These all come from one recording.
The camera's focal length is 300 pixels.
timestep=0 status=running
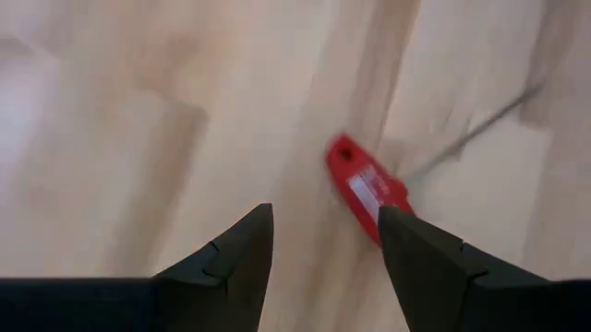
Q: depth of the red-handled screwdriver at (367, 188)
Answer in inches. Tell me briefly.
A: Its depth is about 5 in.
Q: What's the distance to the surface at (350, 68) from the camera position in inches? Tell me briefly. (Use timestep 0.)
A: 6 in or so.
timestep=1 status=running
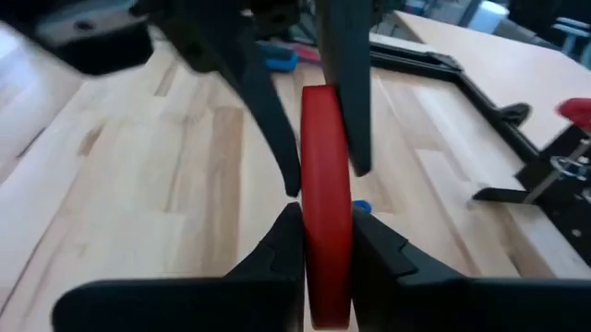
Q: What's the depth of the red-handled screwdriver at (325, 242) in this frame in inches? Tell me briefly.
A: That's 3 in.
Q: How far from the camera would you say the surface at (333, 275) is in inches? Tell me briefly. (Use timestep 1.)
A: Approximately 3 in.
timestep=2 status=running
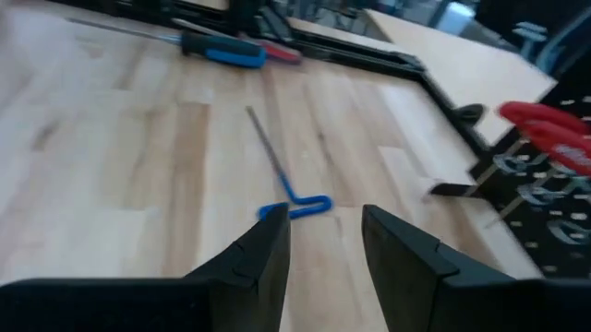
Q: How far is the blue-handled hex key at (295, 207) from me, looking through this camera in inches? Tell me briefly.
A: It's about 12 in away.
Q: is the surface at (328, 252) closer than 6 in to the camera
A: no
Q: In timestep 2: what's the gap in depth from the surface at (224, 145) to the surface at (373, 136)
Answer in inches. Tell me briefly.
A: Approximately 4 in.
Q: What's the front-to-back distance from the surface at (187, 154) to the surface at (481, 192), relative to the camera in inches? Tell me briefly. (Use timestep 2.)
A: The surface at (481, 192) is 3 in farther back.
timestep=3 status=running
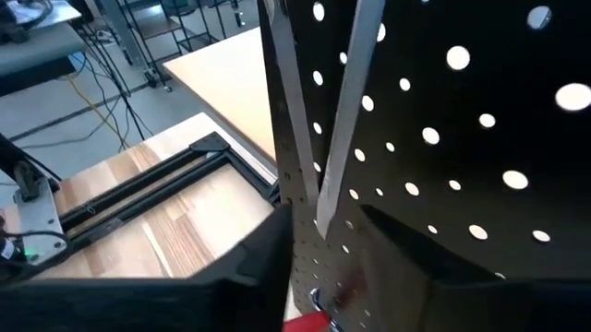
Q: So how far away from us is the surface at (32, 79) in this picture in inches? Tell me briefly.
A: Roughly 23 in from the viewpoint.
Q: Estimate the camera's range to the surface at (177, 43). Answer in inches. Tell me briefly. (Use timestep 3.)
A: The surface at (177, 43) sits about 97 in away.
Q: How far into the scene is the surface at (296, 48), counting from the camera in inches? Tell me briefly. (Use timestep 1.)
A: The camera is 20 in from the surface at (296, 48).
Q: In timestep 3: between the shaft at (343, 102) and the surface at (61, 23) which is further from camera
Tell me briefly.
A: The surface at (61, 23) is the more distant one.
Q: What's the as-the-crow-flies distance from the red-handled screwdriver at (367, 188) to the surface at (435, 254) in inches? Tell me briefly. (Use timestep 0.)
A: My estimate is 3 in.
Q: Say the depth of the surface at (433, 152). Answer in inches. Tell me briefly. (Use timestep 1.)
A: Close to 16 in.
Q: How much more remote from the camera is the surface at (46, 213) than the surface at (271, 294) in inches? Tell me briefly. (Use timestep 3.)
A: 17 in farther.
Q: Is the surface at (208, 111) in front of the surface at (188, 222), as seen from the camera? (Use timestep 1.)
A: no
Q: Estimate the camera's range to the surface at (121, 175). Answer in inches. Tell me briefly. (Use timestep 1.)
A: It's about 10 in away.
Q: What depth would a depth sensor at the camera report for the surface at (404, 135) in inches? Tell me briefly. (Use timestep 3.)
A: Depth: 4 in.
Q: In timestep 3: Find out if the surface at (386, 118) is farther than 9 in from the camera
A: no
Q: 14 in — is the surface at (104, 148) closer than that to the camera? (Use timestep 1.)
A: yes
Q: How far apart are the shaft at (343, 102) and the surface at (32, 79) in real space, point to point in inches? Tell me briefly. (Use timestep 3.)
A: About 30 in apart.
